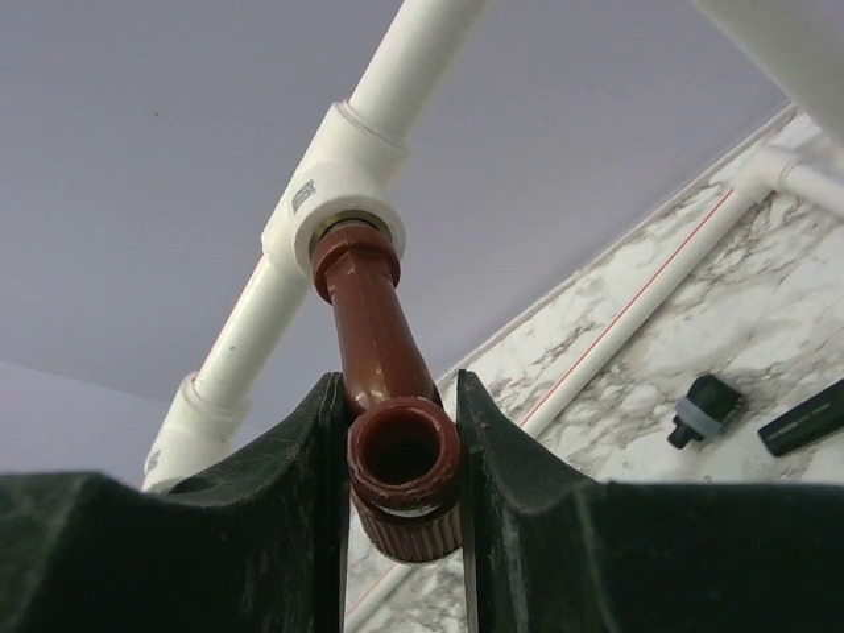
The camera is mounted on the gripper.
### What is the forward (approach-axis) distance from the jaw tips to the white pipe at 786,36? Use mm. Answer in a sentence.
The white pipe at 786,36 lies ahead of the gripper tips, along the gripper axis, by 109 mm.

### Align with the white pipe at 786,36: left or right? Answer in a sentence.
In the photo, the white pipe at 786,36 is found to the right of the gripper.

